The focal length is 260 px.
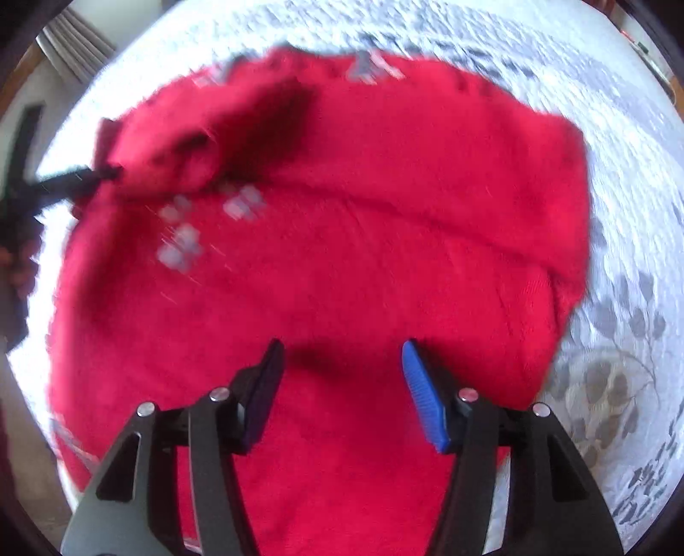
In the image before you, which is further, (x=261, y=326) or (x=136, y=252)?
(x=136, y=252)

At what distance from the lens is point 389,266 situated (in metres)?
0.133

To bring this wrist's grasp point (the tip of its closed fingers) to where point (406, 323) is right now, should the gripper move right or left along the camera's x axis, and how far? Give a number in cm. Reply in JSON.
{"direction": "right", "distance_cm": 3.1}

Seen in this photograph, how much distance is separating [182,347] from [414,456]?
5.71 inches

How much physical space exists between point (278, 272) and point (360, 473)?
4.63 inches

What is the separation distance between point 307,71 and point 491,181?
0.590 feet

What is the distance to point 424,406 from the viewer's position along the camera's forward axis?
0.082 meters

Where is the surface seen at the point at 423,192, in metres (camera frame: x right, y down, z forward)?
(0.045, -0.050, 0.137)

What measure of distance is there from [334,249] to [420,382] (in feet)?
0.262

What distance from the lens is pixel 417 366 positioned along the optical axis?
0.314 feet

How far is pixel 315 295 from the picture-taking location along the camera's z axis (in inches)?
5.28

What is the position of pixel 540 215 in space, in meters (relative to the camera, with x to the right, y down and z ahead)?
(0.122, -0.041, 0.125)

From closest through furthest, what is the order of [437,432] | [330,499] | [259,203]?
[437,432]
[330,499]
[259,203]

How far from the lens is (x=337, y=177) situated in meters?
0.145

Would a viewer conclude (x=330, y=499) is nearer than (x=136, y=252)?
Yes

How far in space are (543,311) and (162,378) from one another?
0.234 meters

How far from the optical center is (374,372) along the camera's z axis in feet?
0.405

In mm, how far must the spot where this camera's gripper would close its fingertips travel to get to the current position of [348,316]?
19

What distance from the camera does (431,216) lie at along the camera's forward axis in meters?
0.134

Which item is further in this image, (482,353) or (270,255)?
(270,255)

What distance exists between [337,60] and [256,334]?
0.793 ft

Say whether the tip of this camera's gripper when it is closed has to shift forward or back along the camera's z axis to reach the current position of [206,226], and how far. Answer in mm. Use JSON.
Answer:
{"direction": "forward", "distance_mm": 22}

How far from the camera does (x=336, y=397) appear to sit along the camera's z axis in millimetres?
122

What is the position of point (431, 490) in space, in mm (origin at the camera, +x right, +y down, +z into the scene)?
(48, 114, 103)

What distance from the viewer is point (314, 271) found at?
137 mm

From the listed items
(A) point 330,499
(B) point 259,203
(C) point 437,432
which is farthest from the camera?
(B) point 259,203

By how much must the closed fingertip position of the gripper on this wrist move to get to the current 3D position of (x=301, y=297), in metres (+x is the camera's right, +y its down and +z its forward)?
(-0.023, -0.028, 0.005)
